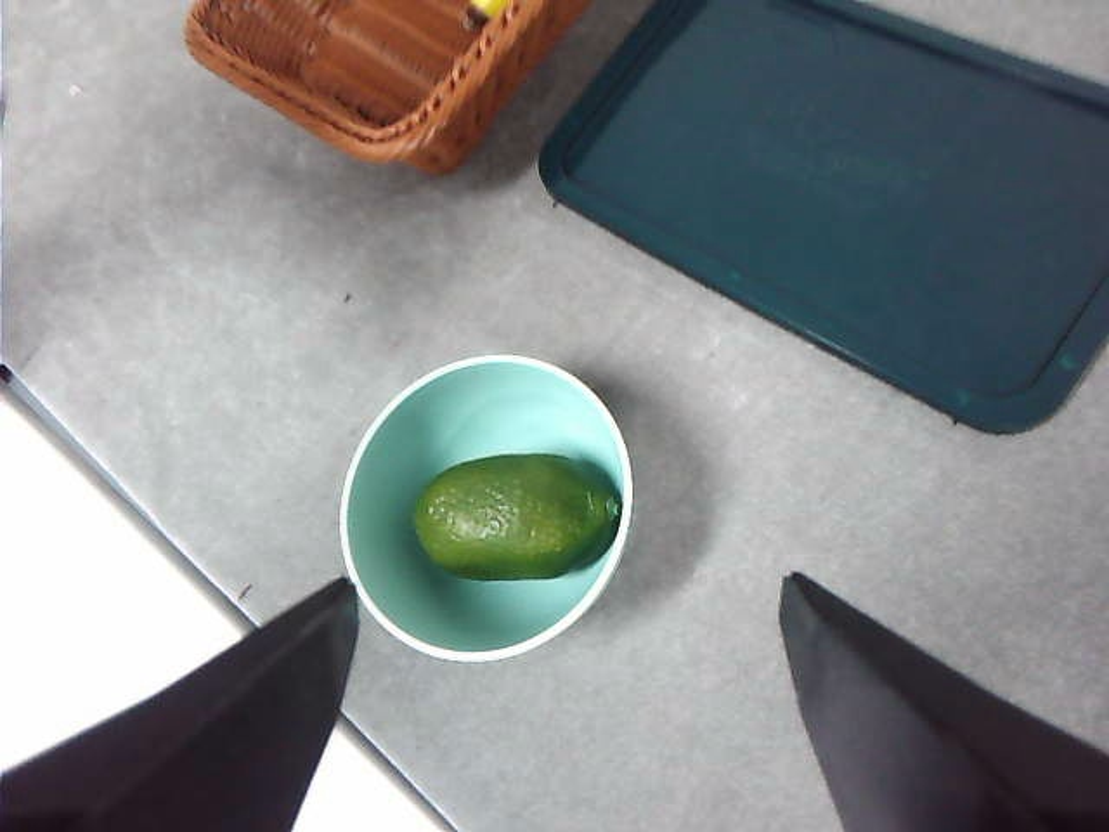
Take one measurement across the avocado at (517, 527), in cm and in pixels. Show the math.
Real size ≈ 5.0 cm
Opposite edges: (517, 455), (517, 579)
Apparent size = 579 − 455 = 124 px
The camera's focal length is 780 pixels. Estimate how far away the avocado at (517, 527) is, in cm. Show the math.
Depth = focal length × real size / apparent size = 780 × 5.0 / 124 = 31.5 cm
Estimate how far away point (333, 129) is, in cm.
37.7
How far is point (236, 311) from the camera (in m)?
0.438
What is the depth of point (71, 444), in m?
0.443
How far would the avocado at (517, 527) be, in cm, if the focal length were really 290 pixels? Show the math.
Depth = focal length × real size / apparent size = 290 × 5.0 / 124 = 11.7 cm
